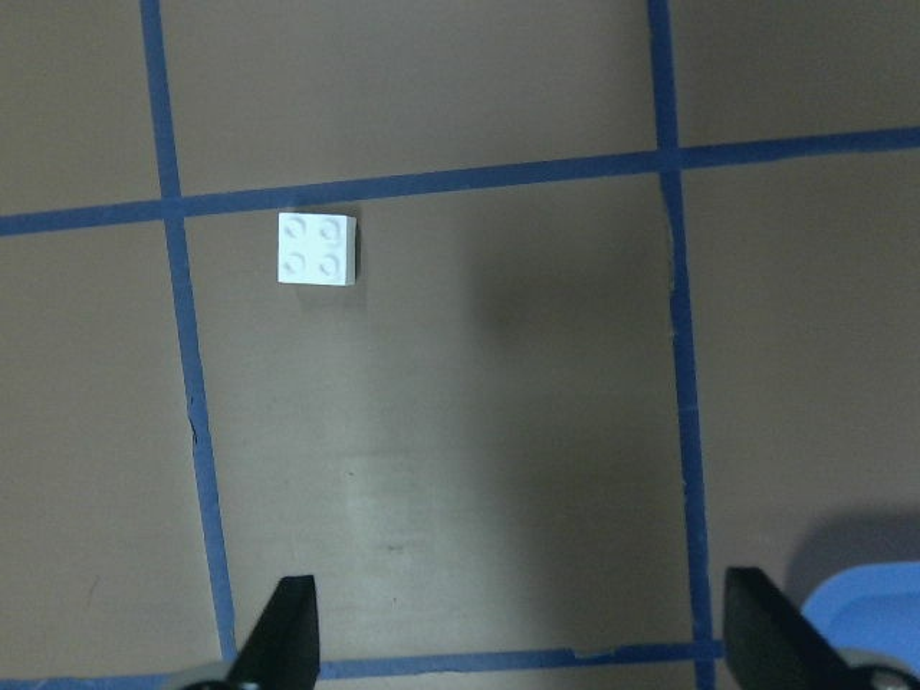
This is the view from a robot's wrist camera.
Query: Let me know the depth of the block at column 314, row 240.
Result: ~30.6 cm.
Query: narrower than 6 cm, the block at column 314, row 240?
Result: Yes.
